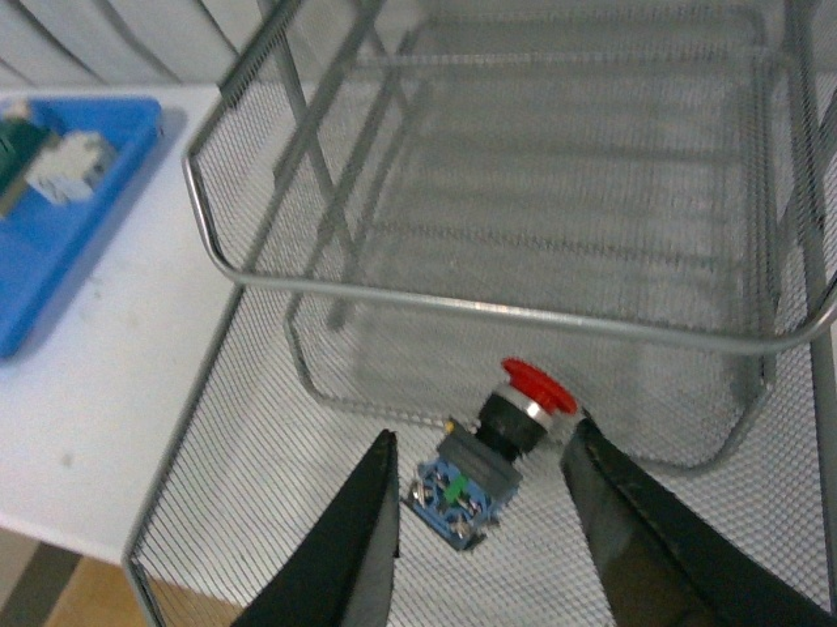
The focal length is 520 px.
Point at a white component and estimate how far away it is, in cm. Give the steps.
Location: (68, 170)
Edge pixels: (47, 198), (98, 133)
Size in the image = sqrt((98 - 47)**2 + (198 - 133)**2) = 83 px
Physical size ~ 8.9 cm
Depth = focal length * physical size / size in the image = 520 * 8.9 / 83 = 55.8 cm
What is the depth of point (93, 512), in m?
0.358
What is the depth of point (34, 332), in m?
0.451
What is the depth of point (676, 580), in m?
0.064
